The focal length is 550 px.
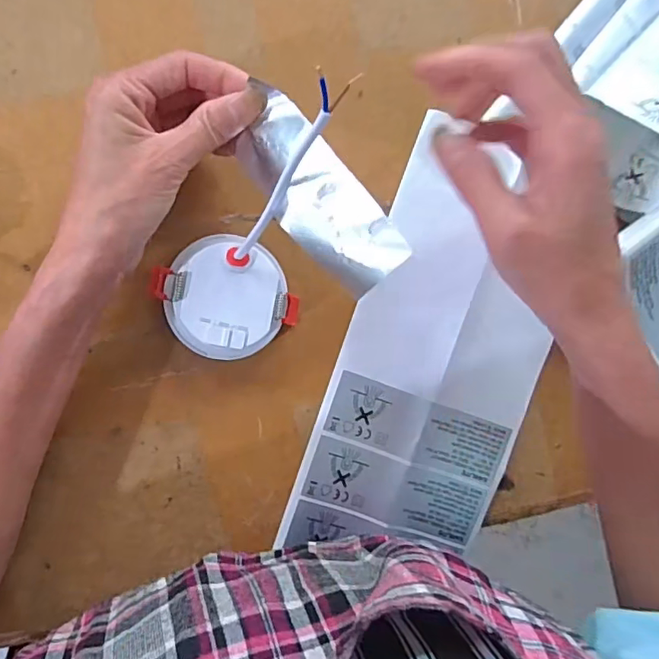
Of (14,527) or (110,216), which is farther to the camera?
(14,527)

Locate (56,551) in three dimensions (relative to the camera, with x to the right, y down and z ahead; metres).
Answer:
(-0.164, 0.134, 0.308)

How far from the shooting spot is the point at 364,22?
0.345 metres

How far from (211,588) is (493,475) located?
0.208 meters

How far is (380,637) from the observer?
0.227 m

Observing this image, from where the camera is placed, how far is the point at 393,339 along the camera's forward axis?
35.4 cm

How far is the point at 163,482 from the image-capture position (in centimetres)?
32.0

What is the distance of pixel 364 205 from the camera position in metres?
0.248

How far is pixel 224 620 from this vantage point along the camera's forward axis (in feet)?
0.717

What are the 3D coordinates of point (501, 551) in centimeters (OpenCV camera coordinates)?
(40.0, 53.2, 138.7)

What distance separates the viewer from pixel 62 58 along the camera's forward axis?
0.296m

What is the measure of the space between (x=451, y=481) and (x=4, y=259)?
0.309 m

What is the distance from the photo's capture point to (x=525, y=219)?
25.1 cm

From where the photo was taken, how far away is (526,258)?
0.842ft

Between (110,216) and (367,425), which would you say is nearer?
(110,216)

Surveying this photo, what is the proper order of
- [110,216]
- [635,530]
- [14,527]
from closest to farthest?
1. [110,216]
2. [14,527]
3. [635,530]

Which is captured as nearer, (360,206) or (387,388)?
(360,206)

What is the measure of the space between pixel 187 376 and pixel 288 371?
0.062 m

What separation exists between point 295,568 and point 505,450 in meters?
0.174

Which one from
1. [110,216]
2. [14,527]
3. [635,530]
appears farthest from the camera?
[635,530]

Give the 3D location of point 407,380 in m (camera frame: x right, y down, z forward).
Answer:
(0.046, 0.032, 0.351)

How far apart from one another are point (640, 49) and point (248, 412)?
32.0cm

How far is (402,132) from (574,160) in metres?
0.136
